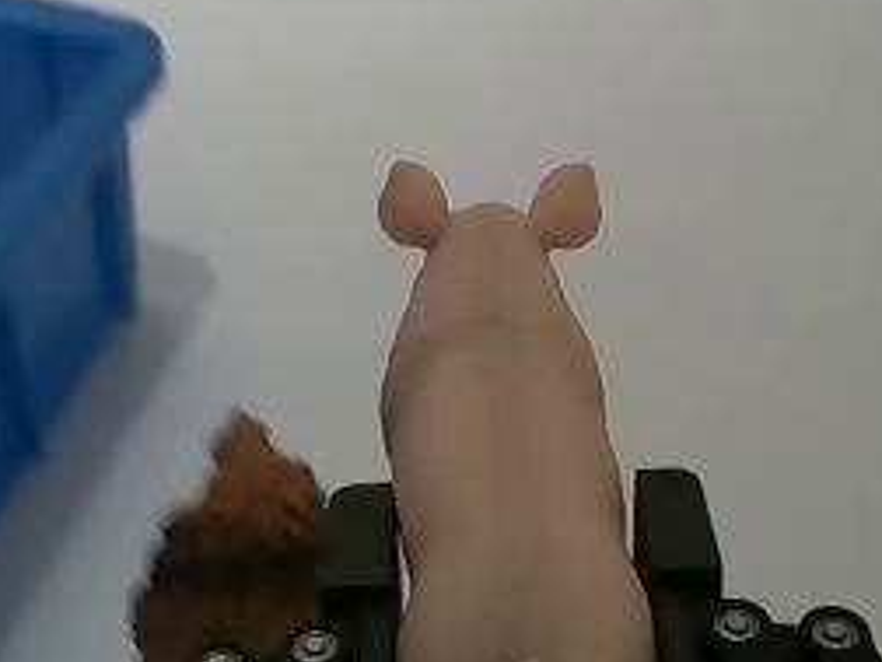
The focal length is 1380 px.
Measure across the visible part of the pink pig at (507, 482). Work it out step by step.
Physical size ≈ 2.6 cm
Edge pixels: (397, 489), (617, 477)
Apparent size = √((617 − 397)² + (489 − 477)²) = 220 px
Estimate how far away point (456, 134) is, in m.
0.410
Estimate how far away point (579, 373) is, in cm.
17.0
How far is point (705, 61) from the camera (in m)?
0.451
